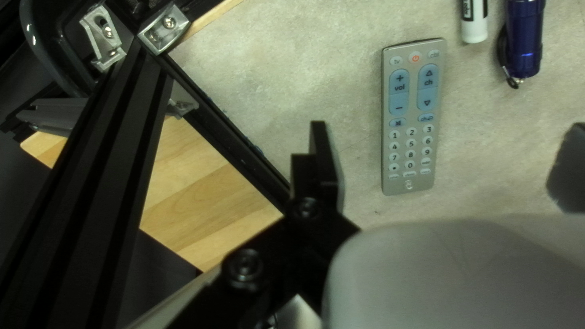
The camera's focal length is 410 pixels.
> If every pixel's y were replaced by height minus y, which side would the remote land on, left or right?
right
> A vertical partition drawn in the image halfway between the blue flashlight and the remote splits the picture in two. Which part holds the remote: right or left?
left
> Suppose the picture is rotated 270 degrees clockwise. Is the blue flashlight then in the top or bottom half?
top
